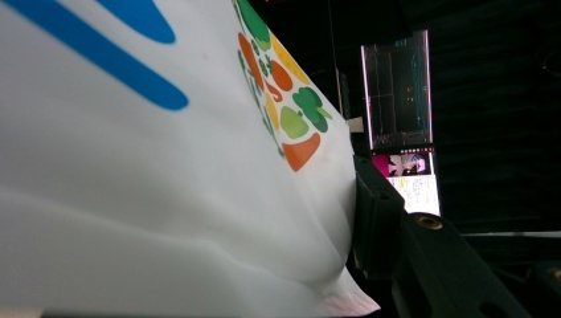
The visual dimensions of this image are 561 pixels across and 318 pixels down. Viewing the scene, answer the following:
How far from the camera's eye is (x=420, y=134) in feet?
6.530

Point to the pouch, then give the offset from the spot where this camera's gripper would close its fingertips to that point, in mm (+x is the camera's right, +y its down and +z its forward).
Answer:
(164, 164), offset (-32, -5, -55)

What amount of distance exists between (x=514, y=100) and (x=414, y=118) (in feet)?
2.497

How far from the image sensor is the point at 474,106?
209.8cm

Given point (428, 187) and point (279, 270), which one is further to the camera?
point (428, 187)

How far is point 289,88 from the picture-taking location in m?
0.098

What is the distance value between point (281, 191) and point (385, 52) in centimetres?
204.5

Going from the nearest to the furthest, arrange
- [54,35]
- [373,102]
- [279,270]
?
[54,35] → [279,270] → [373,102]

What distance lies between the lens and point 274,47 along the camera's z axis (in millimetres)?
99

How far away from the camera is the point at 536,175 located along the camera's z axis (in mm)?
2123

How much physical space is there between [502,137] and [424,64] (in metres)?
0.887

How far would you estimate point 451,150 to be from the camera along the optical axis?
2207 millimetres

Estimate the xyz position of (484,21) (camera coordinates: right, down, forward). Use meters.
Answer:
(1.389, -0.928, 1.935)

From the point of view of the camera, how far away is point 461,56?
6.650 ft

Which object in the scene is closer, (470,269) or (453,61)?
(470,269)

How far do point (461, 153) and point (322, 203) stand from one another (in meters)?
2.522

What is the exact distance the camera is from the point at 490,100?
2.066 metres

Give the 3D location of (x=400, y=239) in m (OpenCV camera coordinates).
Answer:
(0.034, 0.023, 0.081)
